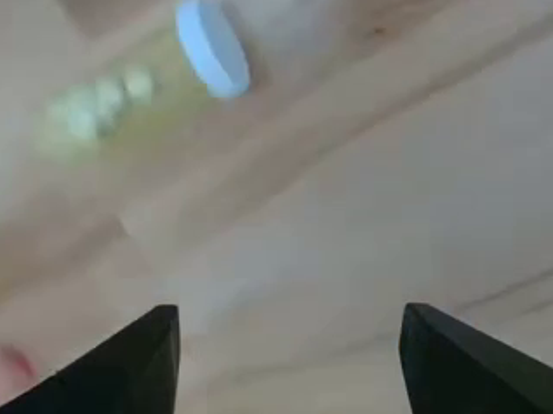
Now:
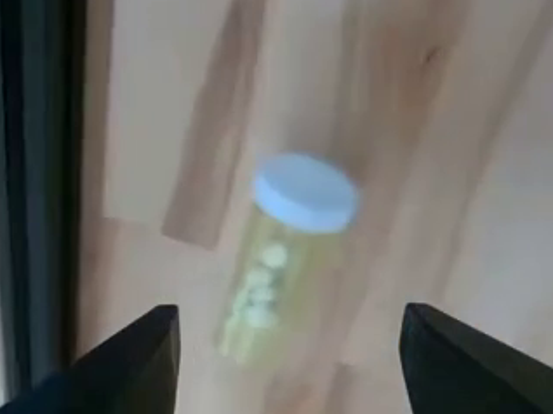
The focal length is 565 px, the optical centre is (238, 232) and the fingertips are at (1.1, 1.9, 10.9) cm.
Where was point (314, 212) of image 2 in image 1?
[219, 68]
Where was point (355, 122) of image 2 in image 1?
[288, 34]
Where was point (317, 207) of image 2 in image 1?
[222, 66]
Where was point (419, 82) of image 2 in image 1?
[355, 41]
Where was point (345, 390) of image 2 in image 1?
[105, 239]
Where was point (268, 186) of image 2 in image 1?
[197, 21]
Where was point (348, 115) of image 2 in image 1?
[288, 22]
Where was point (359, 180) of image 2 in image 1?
[255, 76]
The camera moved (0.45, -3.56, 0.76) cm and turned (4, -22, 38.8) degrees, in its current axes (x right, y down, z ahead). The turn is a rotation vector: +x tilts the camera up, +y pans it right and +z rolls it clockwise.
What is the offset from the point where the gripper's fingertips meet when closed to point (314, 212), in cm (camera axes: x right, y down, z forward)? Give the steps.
Same point in image 1: (219, 68)
Lens distortion: small
Corrected for the turn = (219, 68) rotated by (-4, 22, -38.8) degrees = (335, 81)
Disparity in y = 81 - 212 = -131 px
Pixels from centre = 81 - 232 = -151 px
Depth = (focal length × move down - pixels from centre × move ahead) / disparity = (565 × (-3.56) - (-151) × 0.76) / (-131) = (-2011.4 - (-114.76)) / (-131) = -1896.64 / (-131) = 14.5 cm
Right of the camera = (x - centre x) × depth / focal length = (314 - 238) × 14.5 / 565 = 2.0 cm
Down from the camera = (y - centre y) × depth / focal length = (212 - 232) × 14.5 / 565 = -0.5 cm
Offset = (right, down, depth) - fingertips = (2.0, -0.5, 14.5) - (1.1, 1.9, 10.9) = (0.9, -2.4, 3.6) cm
Between the fingers? no
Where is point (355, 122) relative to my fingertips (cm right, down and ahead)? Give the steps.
Same point in image 1: (288, 34)
Lens distortion: small
Corrected for the turn = (288, 34) rotated by (-4, 22, -38.8) degrees = (368, 4)
Disparity in y = 4 - 122 = -118 px
Pixels from centre = 4 - 232 = -228 px
Depth = (focal length × move down - pixels from centre × move ahead) / disparity = (565 × (-3.56) - (-228) × 0.76) / (-118) = (-2011.4 - (-173.28)) / (-118) = -1838.12 / (-118) = 15.6 cm
Right of the camera = (x - centre x) × depth / focal length = (355 - 238) × 15.6 / 565 = 3.2 cm
Down from the camera = (y - centre y) × depth / focal length = (122 - 232) × 15.6 / 565 = -3.0 cm
Offset = (right, down, depth) - fingertips = (3.2, -3.0, 15.6) - (1.1, 1.9, 10.9) = (2.1, -4.9, 4.7) cm
Between the fingers? no
